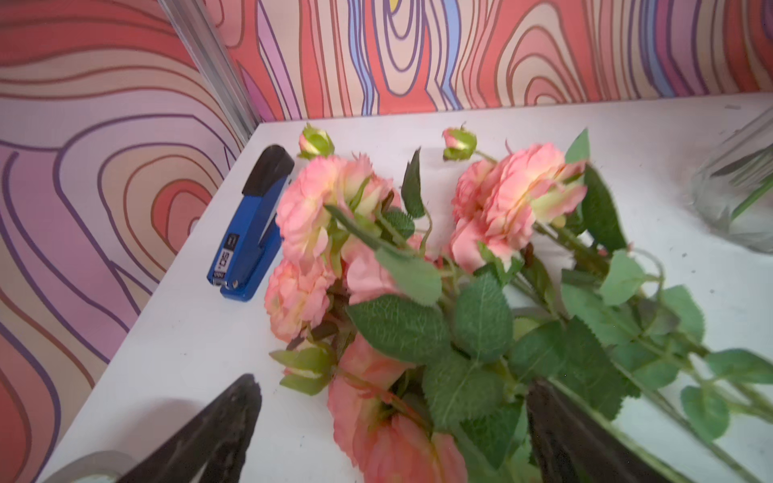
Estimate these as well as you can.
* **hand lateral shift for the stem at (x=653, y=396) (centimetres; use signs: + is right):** +17.5
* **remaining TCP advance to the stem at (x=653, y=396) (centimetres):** 5.2
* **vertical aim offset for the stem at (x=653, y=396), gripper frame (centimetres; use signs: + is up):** -8.0
